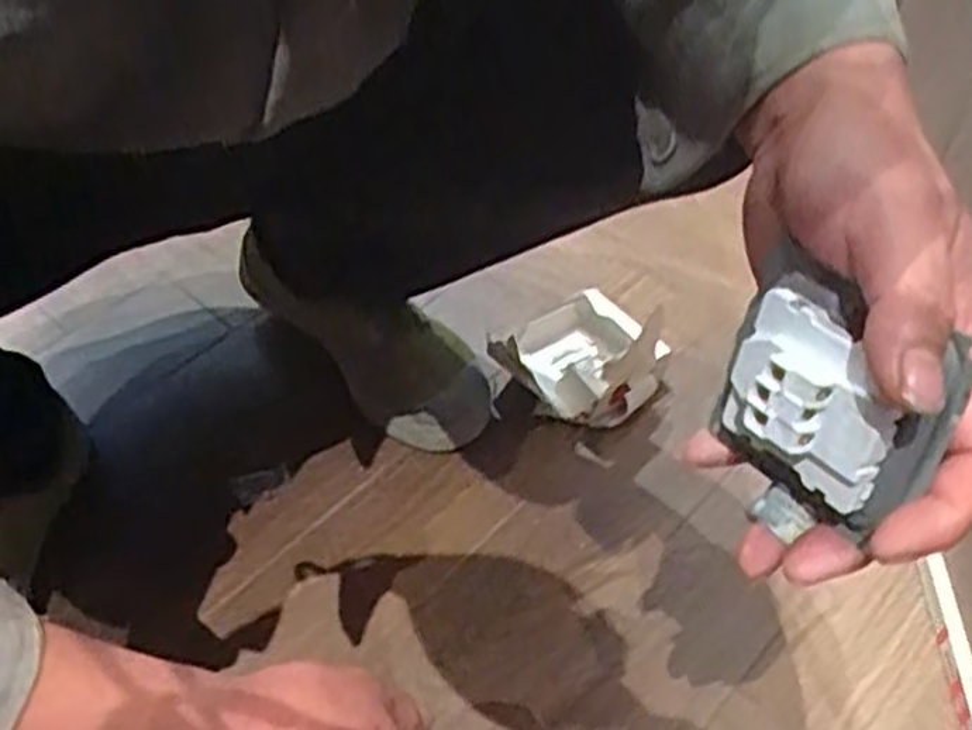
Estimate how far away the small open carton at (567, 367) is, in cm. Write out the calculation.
Endpoints: (486, 351), (671, 351)
Real size ≈ 16.4 cm
Size in the image = 671 - 486 = 185 px
Focal length ≈ 1020 px
Depth = focal length × real size / size in the image = 1020 × 16.4 / 185 = 90.4 cm
